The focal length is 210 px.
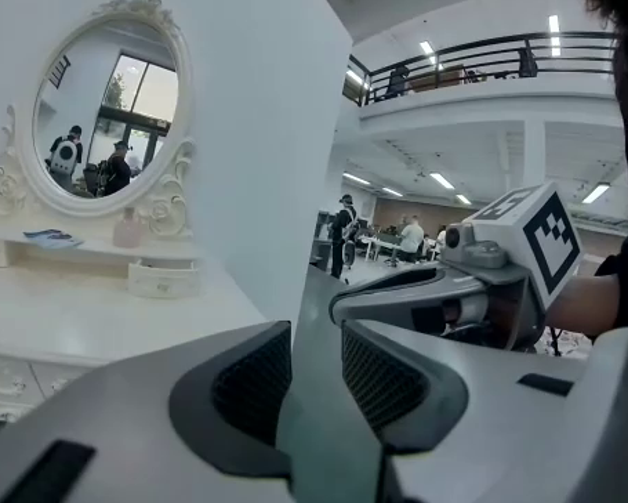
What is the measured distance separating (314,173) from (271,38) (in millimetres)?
615

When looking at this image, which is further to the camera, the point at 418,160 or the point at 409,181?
the point at 409,181

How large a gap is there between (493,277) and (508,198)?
78 mm

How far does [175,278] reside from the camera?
46.7cm

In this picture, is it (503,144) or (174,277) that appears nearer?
(174,277)

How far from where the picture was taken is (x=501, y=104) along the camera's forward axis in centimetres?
134.1

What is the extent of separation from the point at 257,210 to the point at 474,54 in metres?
3.527

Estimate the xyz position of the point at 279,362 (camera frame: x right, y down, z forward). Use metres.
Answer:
(-0.018, 0.058, 0.104)

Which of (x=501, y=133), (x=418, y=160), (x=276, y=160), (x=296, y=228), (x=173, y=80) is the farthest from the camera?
(x=418, y=160)

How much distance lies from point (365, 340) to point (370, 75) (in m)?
4.320

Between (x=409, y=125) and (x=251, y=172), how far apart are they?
2646 millimetres

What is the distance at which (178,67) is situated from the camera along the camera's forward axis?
1.381 feet

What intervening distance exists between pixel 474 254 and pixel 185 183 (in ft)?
2.415

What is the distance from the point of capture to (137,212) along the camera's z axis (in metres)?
0.512

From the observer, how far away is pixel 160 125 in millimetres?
482

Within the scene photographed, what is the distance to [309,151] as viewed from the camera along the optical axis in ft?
2.820

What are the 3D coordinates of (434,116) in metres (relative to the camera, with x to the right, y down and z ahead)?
(1.508, -1.640, 2.021)

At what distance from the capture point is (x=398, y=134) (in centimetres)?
272.5

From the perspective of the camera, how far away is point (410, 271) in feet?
0.570

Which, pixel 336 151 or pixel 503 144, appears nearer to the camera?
pixel 503 144

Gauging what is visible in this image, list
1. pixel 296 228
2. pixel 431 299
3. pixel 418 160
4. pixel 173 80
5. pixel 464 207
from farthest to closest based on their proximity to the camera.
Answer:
1. pixel 464 207
2. pixel 418 160
3. pixel 296 228
4. pixel 173 80
5. pixel 431 299

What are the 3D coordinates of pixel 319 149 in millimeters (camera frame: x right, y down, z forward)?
(23, -470, 890)

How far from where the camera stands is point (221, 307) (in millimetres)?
513
